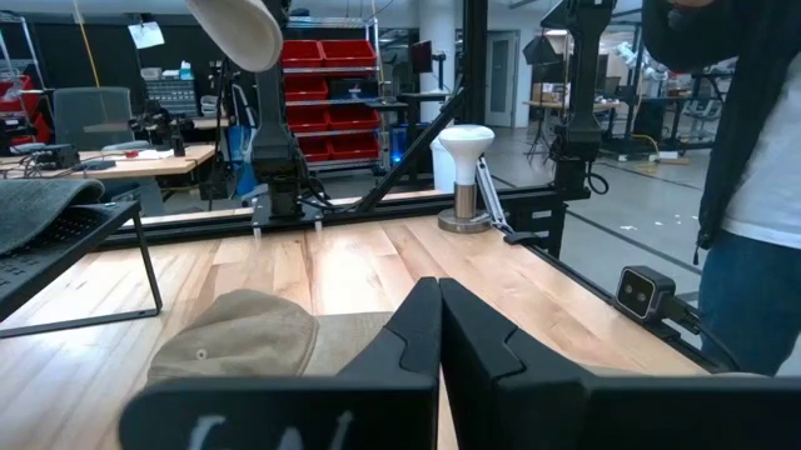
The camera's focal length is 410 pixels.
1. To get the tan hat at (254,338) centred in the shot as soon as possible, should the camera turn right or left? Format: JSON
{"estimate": "left"}
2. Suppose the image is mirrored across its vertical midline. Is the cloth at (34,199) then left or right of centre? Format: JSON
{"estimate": "right"}
